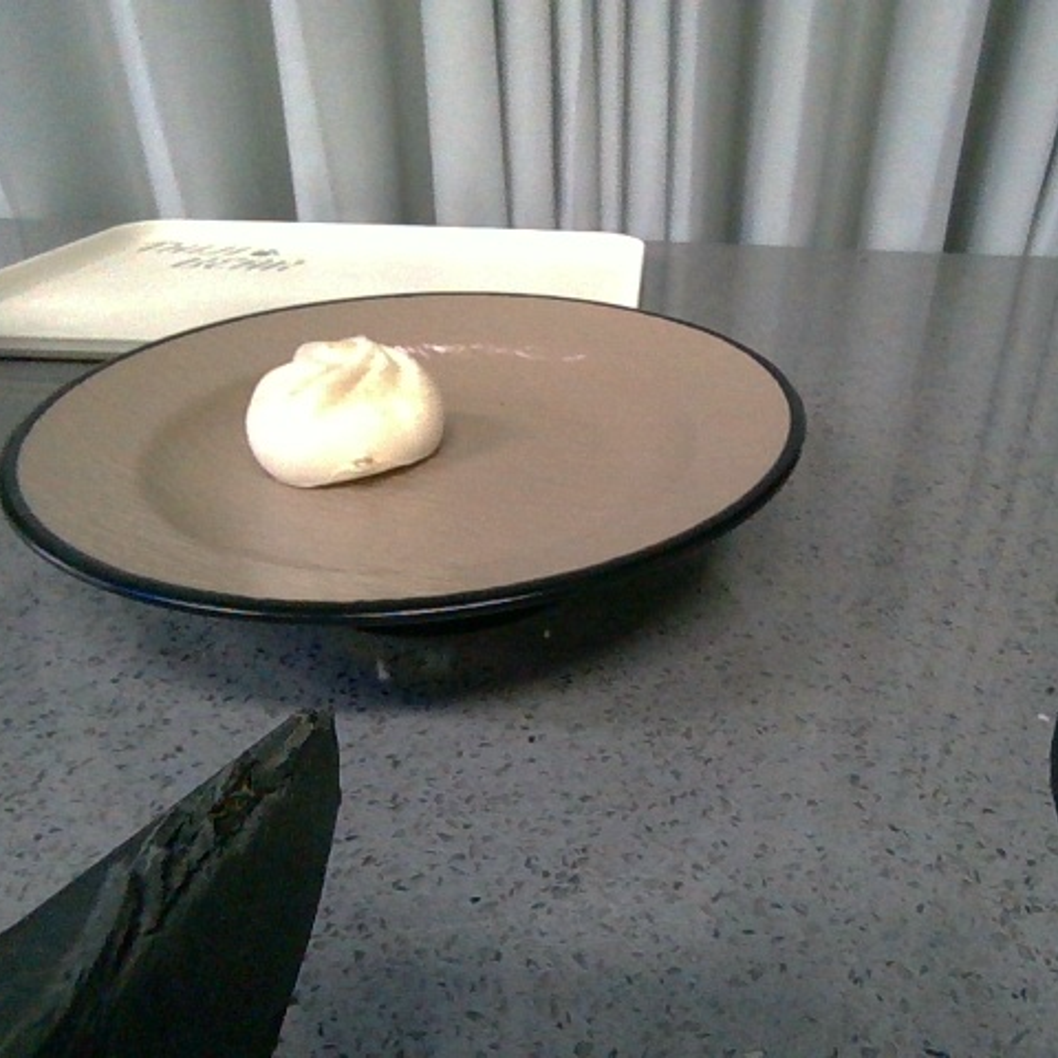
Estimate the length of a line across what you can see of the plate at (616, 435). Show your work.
Real size ≈ 19.9 cm
Edges: (1, 459), (796, 459)
Size in the image = 796 - 1 = 795 px
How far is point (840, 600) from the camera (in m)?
0.257
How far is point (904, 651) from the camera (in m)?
0.237
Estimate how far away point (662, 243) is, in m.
0.670
